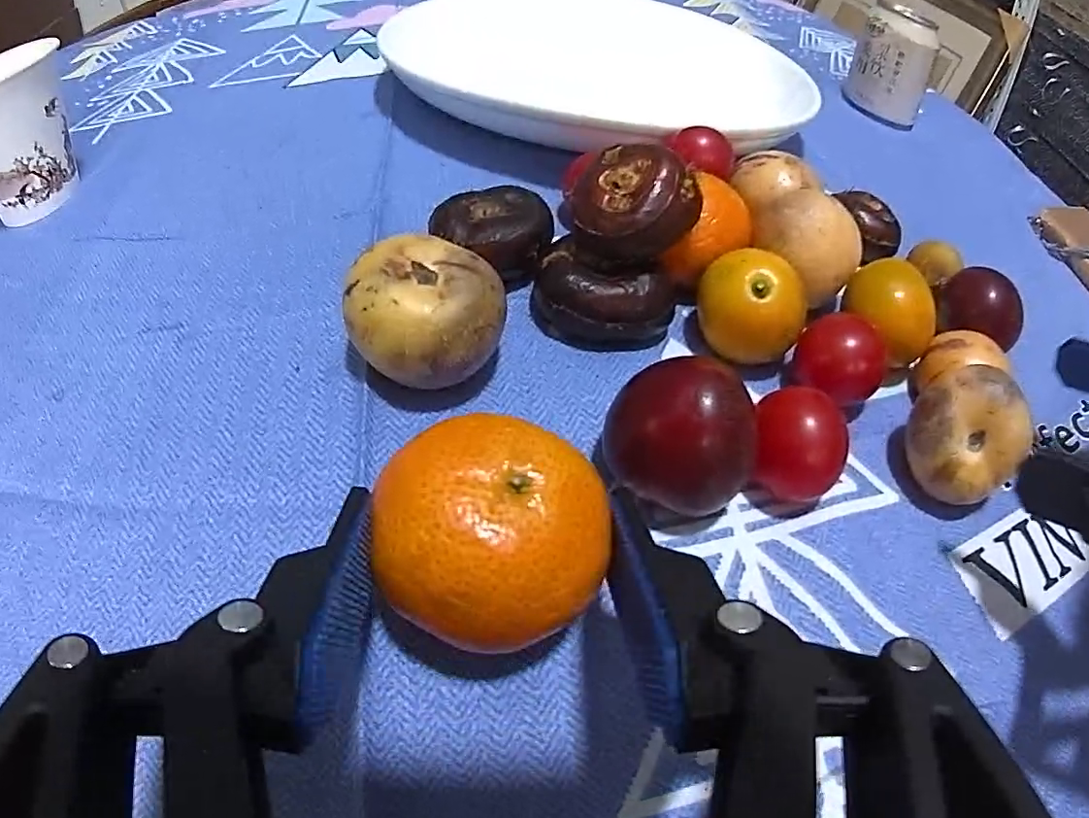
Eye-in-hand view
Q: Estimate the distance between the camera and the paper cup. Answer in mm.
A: 202 millimetres.
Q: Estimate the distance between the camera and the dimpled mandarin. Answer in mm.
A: 95 millimetres.
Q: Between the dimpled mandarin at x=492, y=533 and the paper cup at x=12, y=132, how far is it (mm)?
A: 286 millimetres.
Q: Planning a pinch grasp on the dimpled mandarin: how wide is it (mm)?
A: 44 millimetres.
